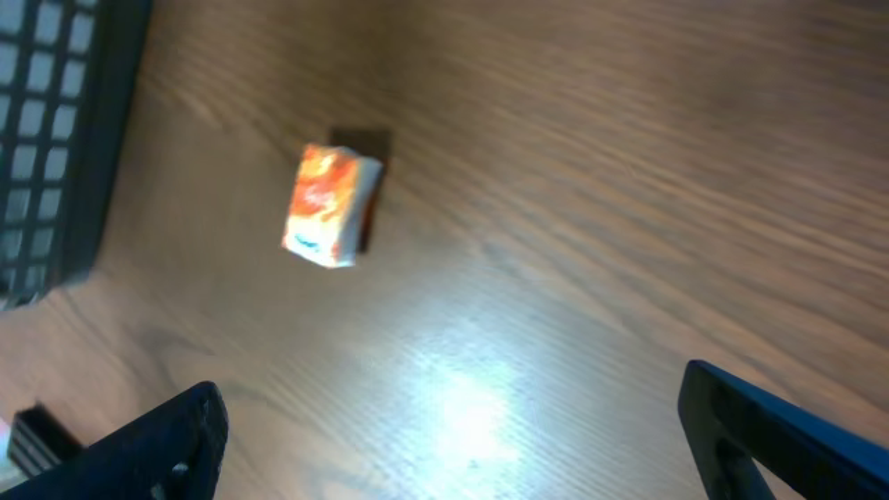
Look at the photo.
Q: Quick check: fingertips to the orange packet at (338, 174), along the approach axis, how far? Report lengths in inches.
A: Along the gripper's pointing direction, the orange packet at (338, 174) lies ahead of the fingertips by 8.1in.
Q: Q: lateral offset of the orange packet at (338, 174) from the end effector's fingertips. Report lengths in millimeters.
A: To be in line with the orange packet at (338, 174), the fingertips should slide 66mm left.
